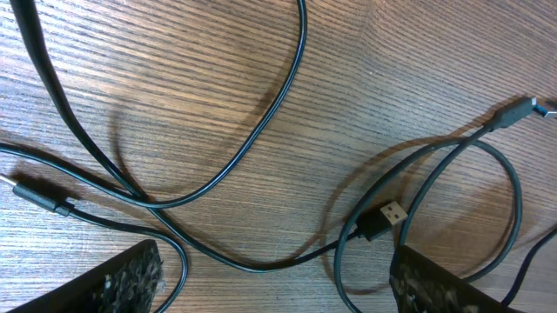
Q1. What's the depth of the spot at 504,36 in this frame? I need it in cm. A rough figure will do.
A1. 16 centimetres

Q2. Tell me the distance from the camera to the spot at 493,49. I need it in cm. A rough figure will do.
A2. 16 centimetres

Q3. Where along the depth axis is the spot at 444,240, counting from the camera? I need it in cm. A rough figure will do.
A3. 20 centimetres

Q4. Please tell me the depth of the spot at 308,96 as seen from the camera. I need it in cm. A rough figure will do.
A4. 14 centimetres

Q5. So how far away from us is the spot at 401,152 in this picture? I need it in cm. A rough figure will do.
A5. 17 centimetres

